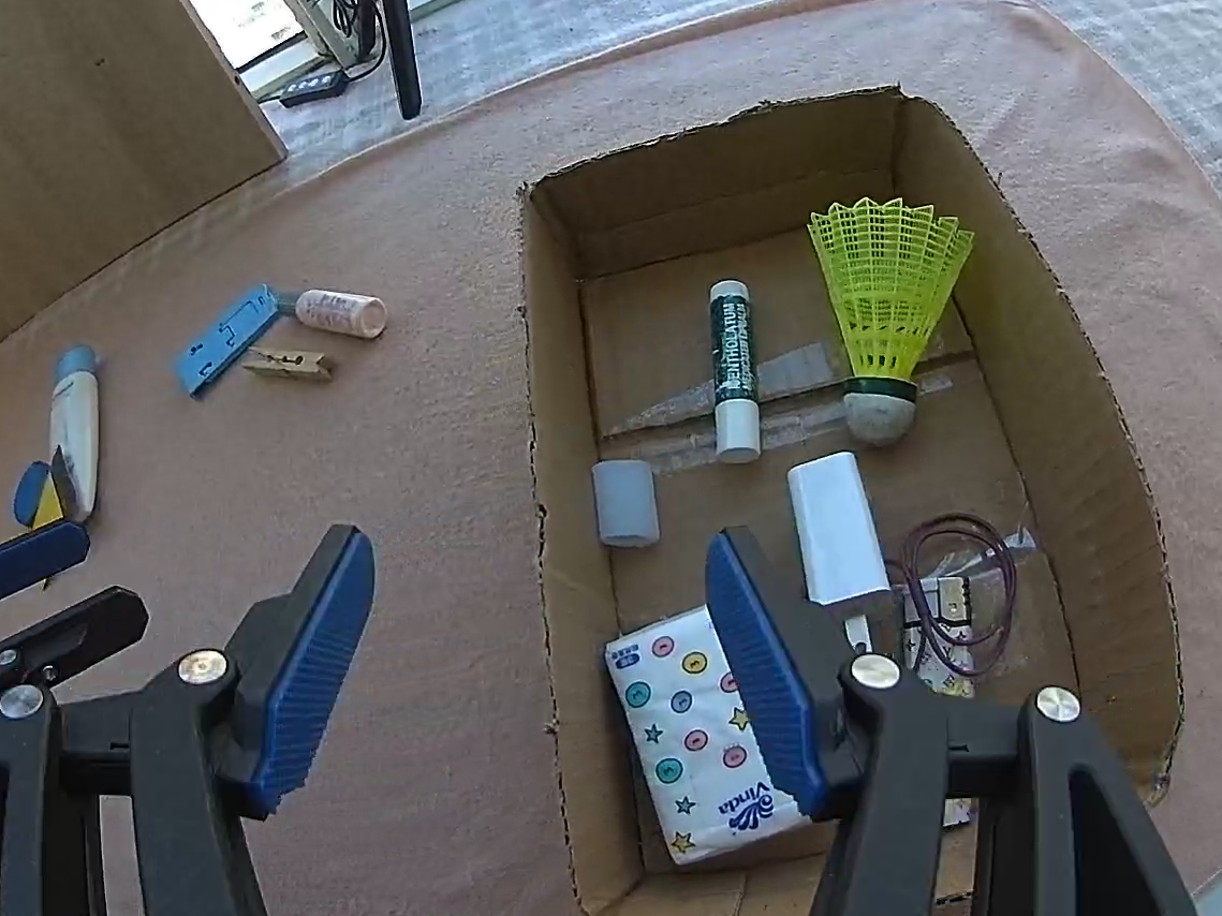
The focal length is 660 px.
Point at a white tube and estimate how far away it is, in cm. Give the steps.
Pixel: (626, 506)
Edges: (620, 461), (630, 546)
Size in pixels = sqrt((630 - 620)**2 + (546 - 461)**2) = 86 px
Physical size ~ 3.1 cm
Distance from the camera = focal length * physical size / size in pixels = 660 * 3.1 / 86 = 23.8 cm
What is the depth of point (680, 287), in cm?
27.8
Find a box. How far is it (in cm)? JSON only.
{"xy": [1018, 439], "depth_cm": 19.1}
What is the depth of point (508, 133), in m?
0.381
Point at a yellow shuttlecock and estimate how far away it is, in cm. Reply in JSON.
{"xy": [894, 260], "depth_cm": 19.5}
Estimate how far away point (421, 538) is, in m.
0.268
